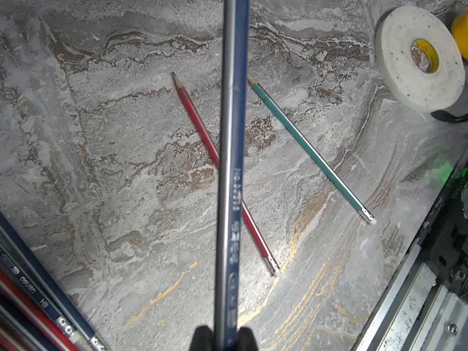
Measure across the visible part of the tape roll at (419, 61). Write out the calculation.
True size ≈ 11.9 cm
Edge pixels: (396, 9), (441, 109)
Size in the image = √((441 - 396)² + (109 - 9)²) = 110 px
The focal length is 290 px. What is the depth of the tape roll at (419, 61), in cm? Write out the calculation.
Depth = focal length · true size / size in the image = 290 · 11.9 / 110 = 31.4 cm
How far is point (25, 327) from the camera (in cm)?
18.4
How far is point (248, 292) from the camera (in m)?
0.233
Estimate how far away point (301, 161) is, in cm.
26.8
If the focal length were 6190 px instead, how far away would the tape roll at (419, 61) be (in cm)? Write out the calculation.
Depth = focal length · true size / size in the image = 6190 · 11.9 / 110 = 669.6 cm
